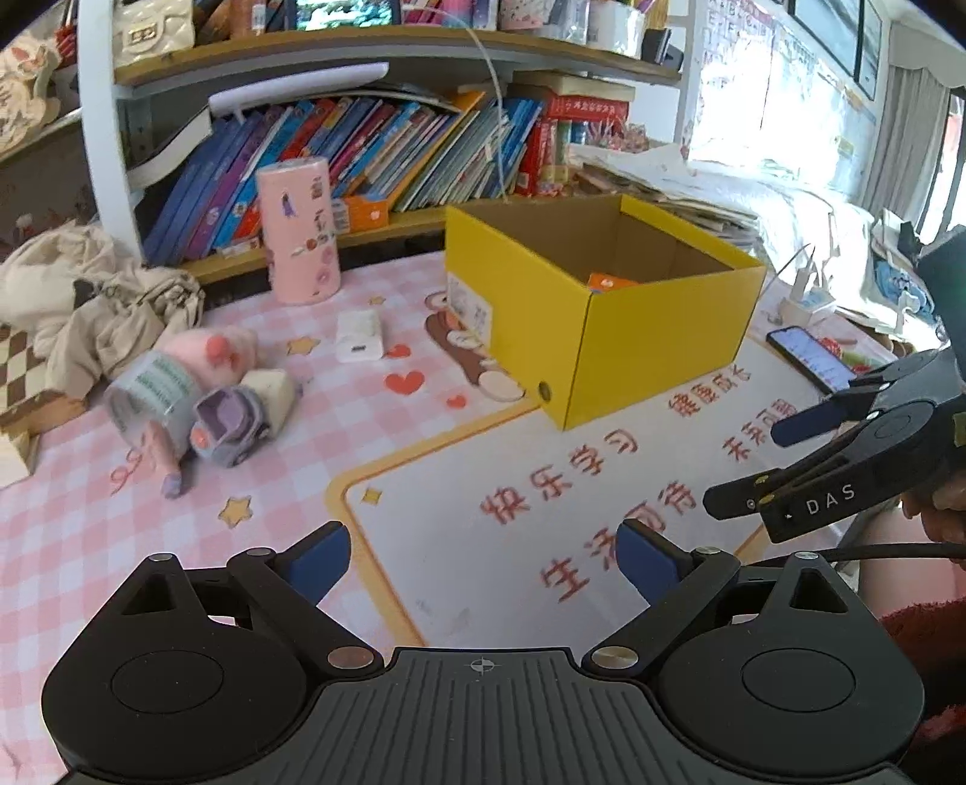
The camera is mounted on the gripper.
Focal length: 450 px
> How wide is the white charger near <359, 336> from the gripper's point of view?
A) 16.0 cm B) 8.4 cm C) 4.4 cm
C
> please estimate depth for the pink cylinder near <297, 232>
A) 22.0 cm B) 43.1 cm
B
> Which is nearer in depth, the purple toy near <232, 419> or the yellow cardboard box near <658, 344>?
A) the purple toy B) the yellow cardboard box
A
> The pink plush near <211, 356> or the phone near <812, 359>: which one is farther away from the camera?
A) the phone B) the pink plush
A
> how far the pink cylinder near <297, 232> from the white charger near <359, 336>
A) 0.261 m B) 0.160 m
B
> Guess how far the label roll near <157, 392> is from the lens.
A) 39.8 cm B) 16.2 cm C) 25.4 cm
C
